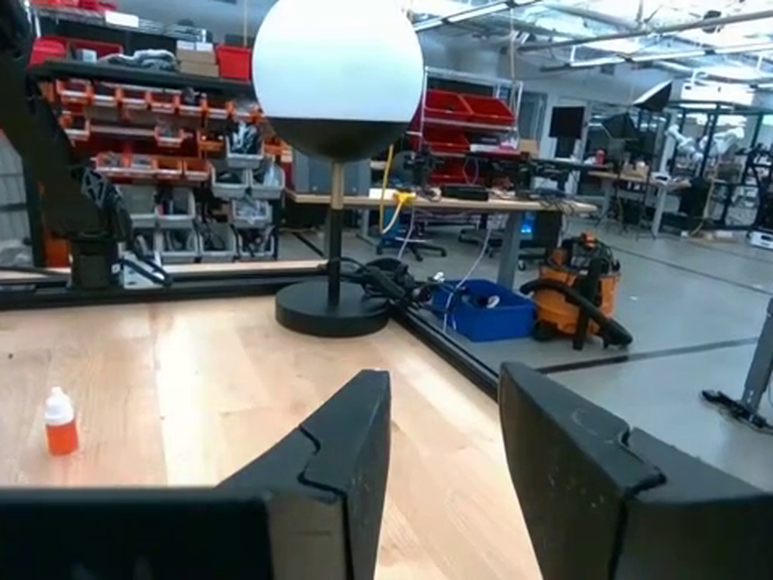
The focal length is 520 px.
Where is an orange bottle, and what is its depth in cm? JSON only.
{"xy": [62, 424], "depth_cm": 38.1}
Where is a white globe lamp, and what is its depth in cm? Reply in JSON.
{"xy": [337, 50], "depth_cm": 54.9}
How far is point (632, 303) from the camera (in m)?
3.672
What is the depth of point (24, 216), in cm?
257.8
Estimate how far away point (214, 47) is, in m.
2.327
